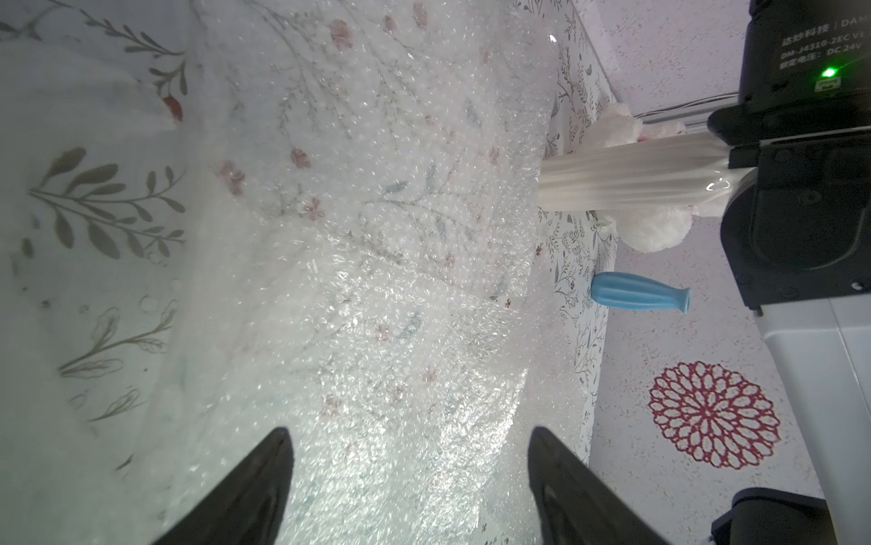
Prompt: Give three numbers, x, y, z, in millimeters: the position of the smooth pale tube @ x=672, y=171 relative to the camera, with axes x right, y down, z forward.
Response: (226, -81, 265)

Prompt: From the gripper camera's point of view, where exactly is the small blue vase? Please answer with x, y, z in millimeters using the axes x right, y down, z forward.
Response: (343, 32, 502)

